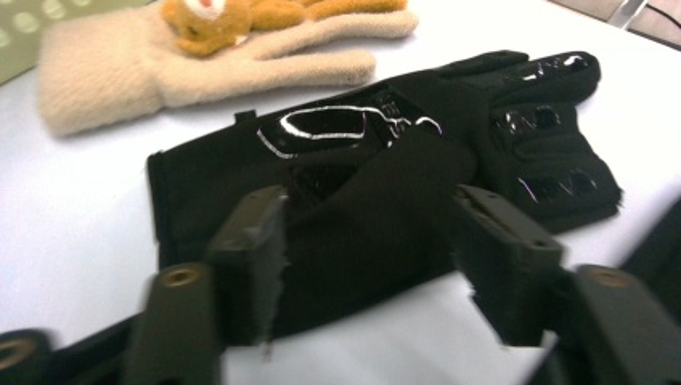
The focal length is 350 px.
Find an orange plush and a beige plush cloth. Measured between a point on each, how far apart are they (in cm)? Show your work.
Orange plush: at (214, 24), depth ≈ 17.3 cm
Beige plush cloth: at (116, 72), depth ≈ 16.1 cm
Offset in the image plane ≈ 5.0 cm
Depth offset = 17.3 − 16.1 = 1.2 cm
Distance = √(offset in the image plane² + depth offset²) = √(5.0² + 1.2²) = 5.1 cm
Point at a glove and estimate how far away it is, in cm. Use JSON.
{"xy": [370, 151], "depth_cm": 15.4}
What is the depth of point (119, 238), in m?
0.141
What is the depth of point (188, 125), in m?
0.170
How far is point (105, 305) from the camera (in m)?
0.128
